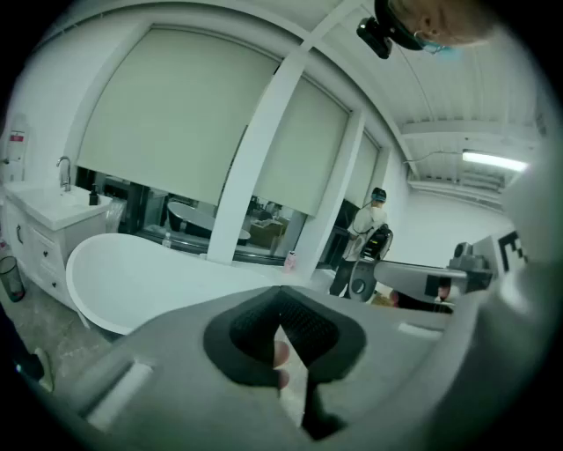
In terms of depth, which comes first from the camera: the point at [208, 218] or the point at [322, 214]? the point at [322, 214]
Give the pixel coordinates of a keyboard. not in view
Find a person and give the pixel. [370, 225]
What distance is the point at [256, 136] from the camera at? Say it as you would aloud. eighty-six centimetres
